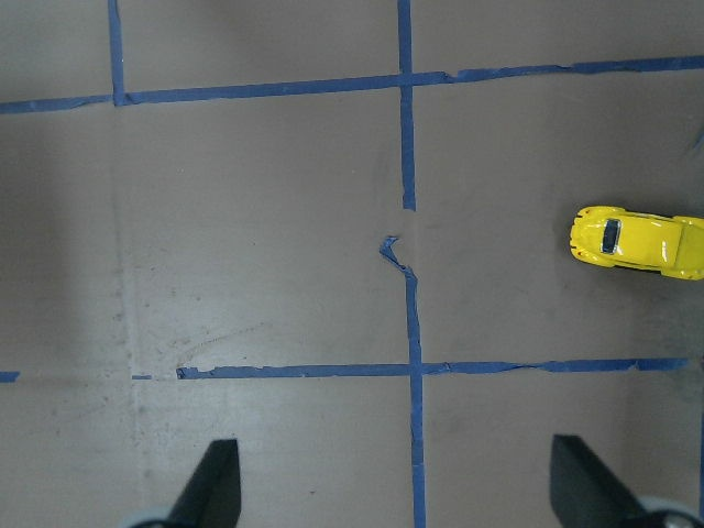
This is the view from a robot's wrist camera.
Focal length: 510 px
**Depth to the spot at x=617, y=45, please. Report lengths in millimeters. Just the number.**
394

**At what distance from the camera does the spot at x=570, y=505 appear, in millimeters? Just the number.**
132

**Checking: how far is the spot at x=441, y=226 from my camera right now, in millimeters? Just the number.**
418

